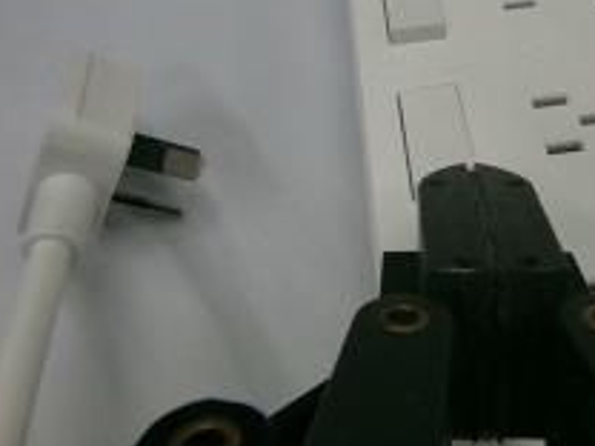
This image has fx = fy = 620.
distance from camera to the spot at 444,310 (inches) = 3
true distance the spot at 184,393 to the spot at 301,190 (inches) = 2
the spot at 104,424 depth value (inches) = 6
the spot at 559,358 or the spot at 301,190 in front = spot at 559,358
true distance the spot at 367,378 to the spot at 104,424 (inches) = 4
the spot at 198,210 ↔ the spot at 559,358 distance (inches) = 4
